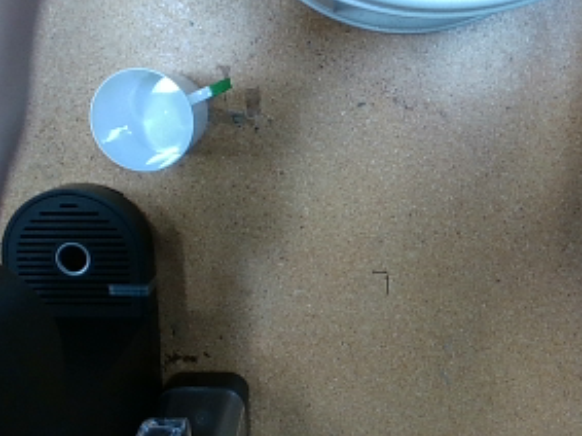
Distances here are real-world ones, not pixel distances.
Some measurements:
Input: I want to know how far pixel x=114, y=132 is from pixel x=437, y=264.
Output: 28.9 centimetres
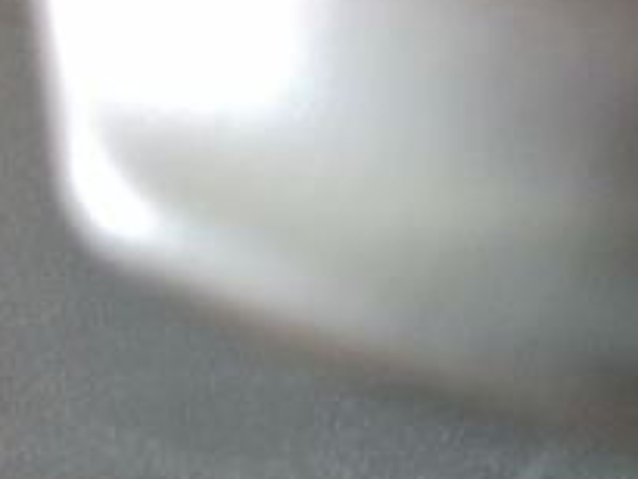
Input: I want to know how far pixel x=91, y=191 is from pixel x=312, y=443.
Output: 11.5 centimetres
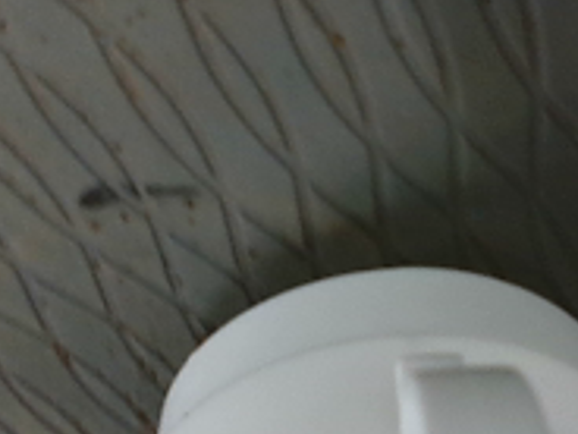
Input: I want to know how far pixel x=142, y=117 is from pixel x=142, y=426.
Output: 6.1 centimetres
